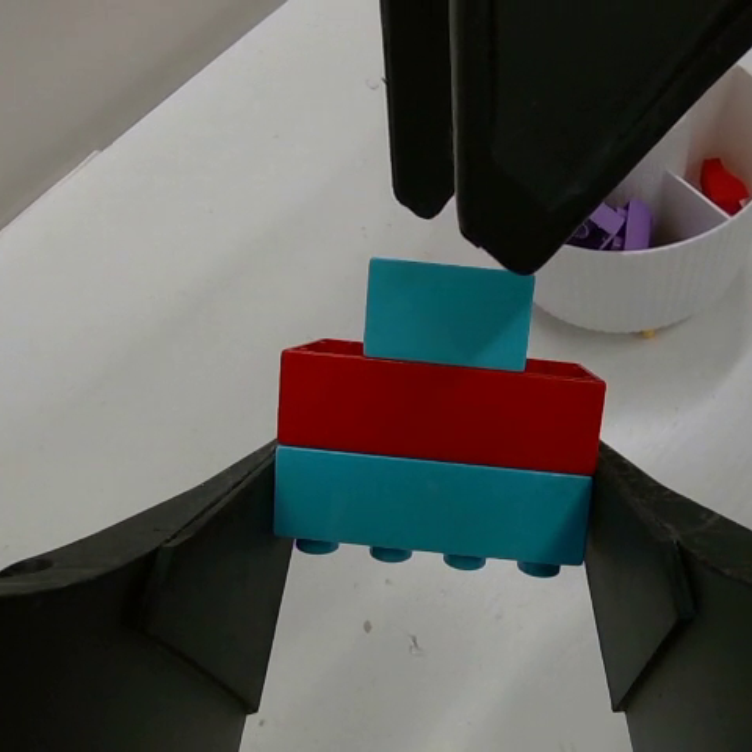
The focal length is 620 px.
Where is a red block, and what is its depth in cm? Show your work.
Location: (533, 419)
Opposite edges: (280, 390), (600, 421)
Span in the image = √((600 − 280)² + (421 − 390)²) = 321 px
True span ≈ 6.3 cm
Depth = focal length × true span ÷ span in the image = 620 × 6.3 ÷ 321 = 12.2 cm
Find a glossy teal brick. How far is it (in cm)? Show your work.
Location: (442, 314)
Opposite edges: (367, 306), (530, 323)
Span in the image = √((530 − 367)² + (323 − 306)²) = 164 px
True span ≈ 3.2 cm
Depth = focal length × true span ÷ span in the image = 620 × 3.2 ÷ 164 = 12.1 cm
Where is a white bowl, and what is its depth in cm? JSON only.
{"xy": [605, 290], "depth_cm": 30.6}
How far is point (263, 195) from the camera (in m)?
0.48
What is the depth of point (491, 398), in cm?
12.1
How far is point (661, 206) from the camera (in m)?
0.31
